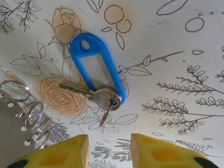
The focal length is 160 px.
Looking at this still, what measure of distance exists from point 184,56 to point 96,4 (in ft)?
0.14

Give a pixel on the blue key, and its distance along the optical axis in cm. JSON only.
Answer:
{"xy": [96, 70], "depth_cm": 8.7}

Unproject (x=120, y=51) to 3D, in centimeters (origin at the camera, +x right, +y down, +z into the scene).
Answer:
(0.4, -1.6, 7.7)

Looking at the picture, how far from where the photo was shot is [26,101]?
0.14 metres

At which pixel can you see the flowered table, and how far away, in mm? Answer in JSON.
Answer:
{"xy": [179, 46], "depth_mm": 67}

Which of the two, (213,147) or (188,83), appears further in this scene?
(213,147)

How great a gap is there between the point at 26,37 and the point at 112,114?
72 mm

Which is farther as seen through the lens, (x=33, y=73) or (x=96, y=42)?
(x=33, y=73)

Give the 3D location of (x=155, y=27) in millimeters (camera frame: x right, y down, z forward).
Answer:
(18, -23, 64)

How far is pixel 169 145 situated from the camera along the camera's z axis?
0.07 m

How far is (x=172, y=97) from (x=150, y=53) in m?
0.03

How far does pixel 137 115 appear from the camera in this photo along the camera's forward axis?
0.10 meters

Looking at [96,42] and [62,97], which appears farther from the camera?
[62,97]

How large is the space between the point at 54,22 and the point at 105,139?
10.0cm

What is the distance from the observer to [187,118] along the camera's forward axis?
0.298 feet

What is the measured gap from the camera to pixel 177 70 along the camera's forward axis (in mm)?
74

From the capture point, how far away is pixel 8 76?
0.12m

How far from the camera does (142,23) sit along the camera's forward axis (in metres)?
0.07

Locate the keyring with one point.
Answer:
(109, 111)

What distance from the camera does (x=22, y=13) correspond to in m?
0.08
